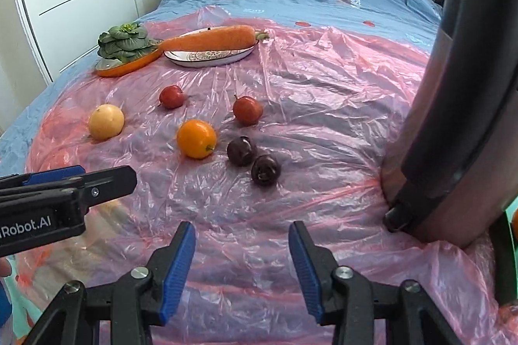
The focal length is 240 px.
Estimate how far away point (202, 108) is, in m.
0.291
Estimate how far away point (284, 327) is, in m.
0.130
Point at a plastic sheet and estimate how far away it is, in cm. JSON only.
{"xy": [336, 92], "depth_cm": 28.1}
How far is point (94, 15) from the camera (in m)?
0.852
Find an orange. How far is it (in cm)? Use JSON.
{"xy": [195, 136], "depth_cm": 23.5}
